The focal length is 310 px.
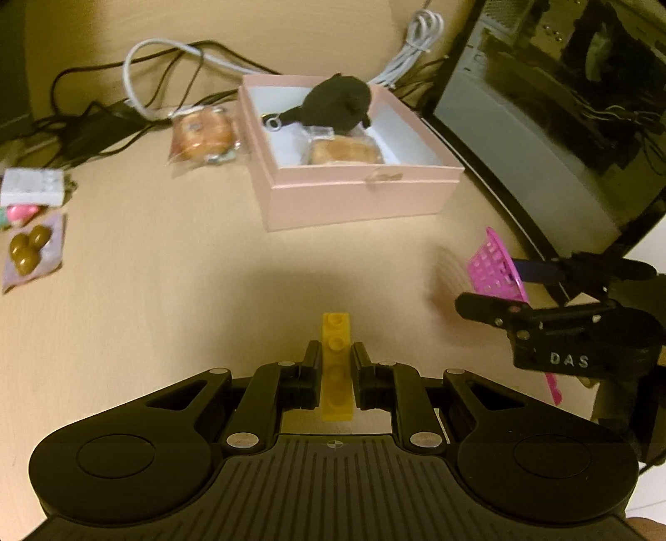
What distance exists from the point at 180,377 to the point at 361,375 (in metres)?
0.13

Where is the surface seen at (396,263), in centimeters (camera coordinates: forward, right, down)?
(27.5, 5.7, -0.8)

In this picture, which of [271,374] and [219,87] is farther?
[219,87]

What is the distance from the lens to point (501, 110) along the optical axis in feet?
1.05

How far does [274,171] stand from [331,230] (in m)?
0.08

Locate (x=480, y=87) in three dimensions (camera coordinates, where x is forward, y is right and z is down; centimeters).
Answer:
(34.4, 20.5, -25.8)

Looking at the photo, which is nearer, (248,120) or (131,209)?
(131,209)

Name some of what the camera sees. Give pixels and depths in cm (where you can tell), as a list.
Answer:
- dark computer case [562,104]: 26.2 cm
- yellow toy brick [336,333]: 14.9 cm
- wrapped pastry [344,152]: 28.8 cm
- black plush toy [339,100]: 31.3 cm
- small white box [31,187]
- open pink box [354,187]: 25.0 cm

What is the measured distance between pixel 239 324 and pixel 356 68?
0.41 metres

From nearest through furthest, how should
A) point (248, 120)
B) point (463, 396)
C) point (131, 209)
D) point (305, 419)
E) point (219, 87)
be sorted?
1. point (463, 396)
2. point (305, 419)
3. point (131, 209)
4. point (248, 120)
5. point (219, 87)

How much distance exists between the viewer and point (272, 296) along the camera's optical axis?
22.5 cm

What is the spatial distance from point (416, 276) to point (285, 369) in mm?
198

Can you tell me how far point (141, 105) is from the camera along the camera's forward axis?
0.25 metres

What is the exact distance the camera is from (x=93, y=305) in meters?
0.18

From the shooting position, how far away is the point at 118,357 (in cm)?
16.7

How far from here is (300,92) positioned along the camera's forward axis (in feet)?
1.12

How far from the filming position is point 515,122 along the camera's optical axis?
31.0 centimetres

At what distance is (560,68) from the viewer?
9.33 inches
